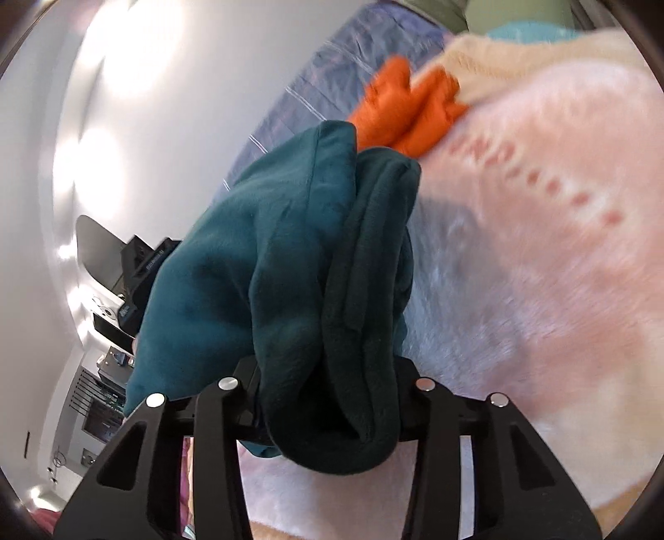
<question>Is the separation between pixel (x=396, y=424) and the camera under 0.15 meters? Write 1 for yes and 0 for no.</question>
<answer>1</answer>
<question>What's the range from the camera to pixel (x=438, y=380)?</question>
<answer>~0.137 meters.</answer>
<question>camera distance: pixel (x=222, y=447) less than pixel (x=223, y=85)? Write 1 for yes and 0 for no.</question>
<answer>1</answer>
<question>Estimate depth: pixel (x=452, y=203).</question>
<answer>~0.196 meters.</answer>
